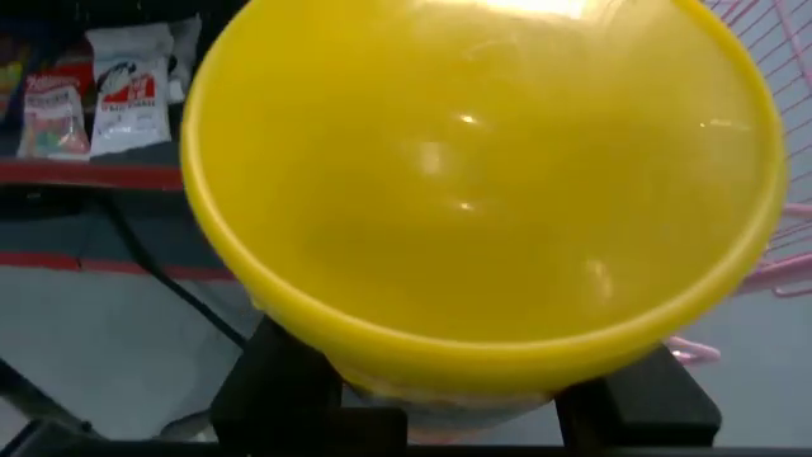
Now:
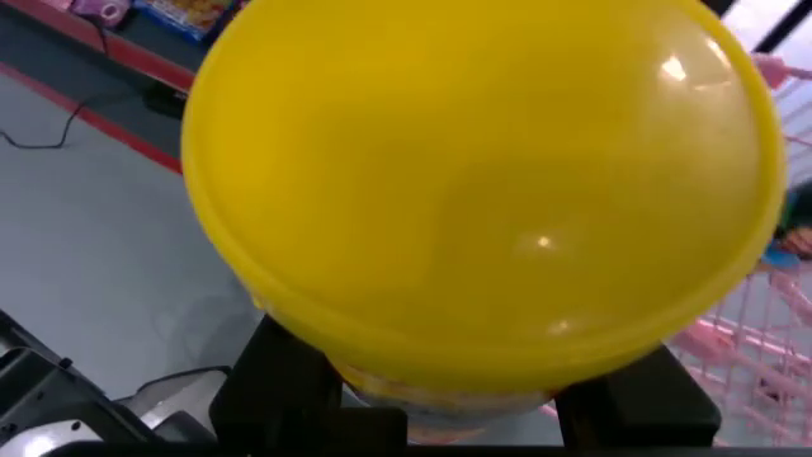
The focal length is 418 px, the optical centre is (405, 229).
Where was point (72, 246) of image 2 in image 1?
out of view
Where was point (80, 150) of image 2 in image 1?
out of view
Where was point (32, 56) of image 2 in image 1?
out of view
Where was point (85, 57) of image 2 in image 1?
out of view
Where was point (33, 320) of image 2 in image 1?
out of view
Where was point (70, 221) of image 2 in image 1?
out of view
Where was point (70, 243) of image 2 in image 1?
out of view
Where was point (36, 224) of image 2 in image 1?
out of view
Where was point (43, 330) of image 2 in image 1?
out of view
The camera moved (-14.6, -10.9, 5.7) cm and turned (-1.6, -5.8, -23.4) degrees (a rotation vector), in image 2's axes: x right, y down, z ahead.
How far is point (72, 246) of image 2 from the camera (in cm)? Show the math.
In image 1: out of view, so can't triangulate
Depth by eye ≈ 111.8 cm
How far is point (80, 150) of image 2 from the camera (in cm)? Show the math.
In image 1: out of view, so can't triangulate
Depth by eye ≈ 120.7 cm
